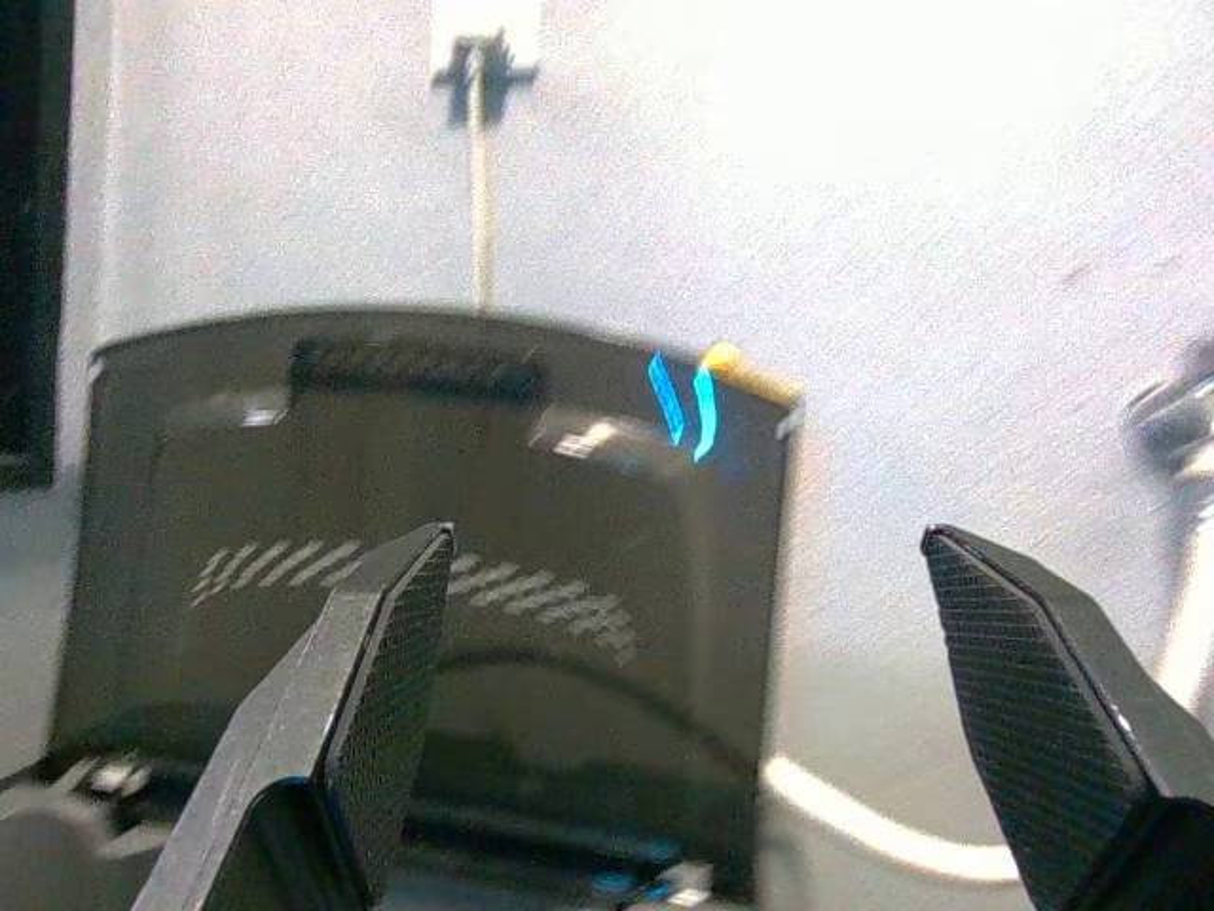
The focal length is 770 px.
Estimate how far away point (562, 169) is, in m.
0.56
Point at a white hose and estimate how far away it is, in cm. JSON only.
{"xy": [856, 837], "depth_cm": 36.9}
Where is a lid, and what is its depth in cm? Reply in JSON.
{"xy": [570, 513], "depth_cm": 41.3}
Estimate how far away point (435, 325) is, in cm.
42.0
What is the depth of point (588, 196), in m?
0.56
